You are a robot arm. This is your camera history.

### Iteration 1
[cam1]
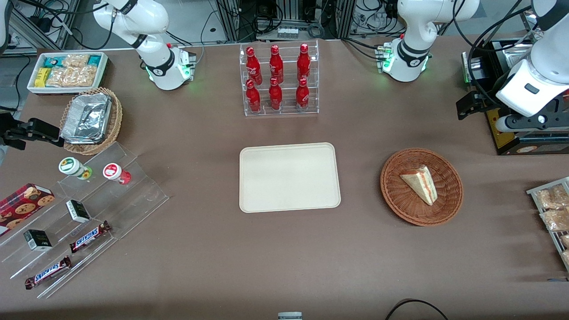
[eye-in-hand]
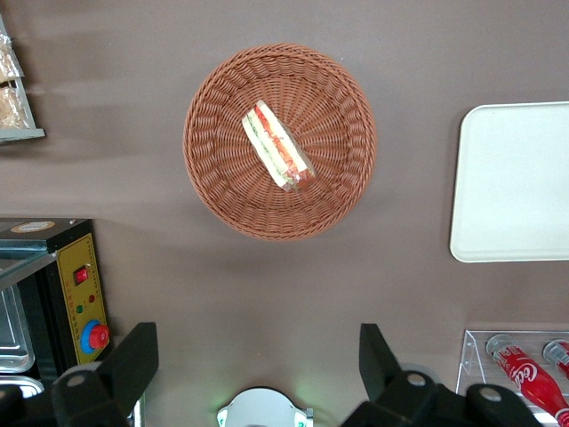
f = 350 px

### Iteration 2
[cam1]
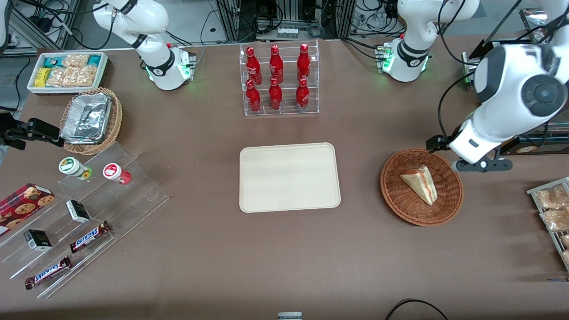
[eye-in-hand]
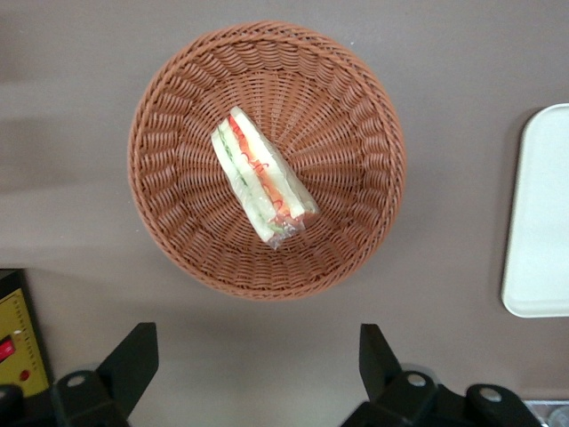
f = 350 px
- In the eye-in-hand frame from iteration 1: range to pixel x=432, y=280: 62.9 cm
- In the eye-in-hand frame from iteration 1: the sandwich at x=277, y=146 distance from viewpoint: 47.8 cm
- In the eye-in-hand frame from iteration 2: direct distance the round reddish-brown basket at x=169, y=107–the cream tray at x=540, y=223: 45.6 cm
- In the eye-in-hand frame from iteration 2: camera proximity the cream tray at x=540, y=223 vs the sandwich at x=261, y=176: the sandwich
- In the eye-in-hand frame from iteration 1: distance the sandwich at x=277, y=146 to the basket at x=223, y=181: 14.4 cm
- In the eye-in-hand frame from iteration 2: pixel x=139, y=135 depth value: 35.4 cm
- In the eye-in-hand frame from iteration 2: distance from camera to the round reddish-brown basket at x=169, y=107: 36.4 cm
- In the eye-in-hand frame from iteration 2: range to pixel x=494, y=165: 40.1 cm
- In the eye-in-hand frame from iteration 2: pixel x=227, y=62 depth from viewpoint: 35.1 cm
